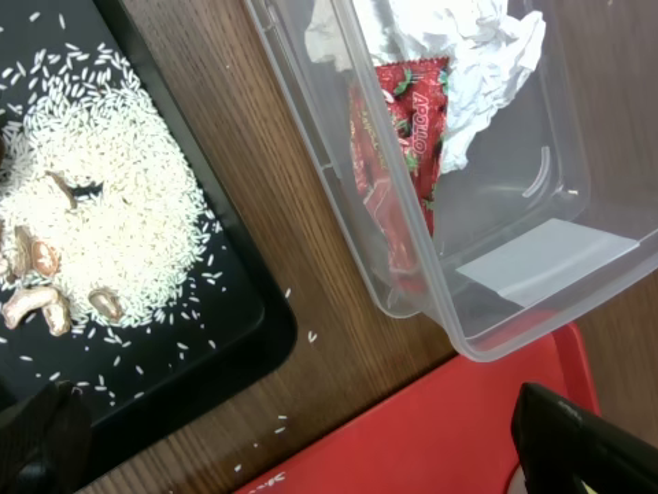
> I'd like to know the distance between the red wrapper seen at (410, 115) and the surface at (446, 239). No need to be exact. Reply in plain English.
Best guess: 10 centimeters.
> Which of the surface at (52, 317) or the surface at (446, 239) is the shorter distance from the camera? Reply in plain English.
That's the surface at (52, 317).
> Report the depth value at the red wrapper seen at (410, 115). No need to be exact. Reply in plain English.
26 centimeters from the camera.
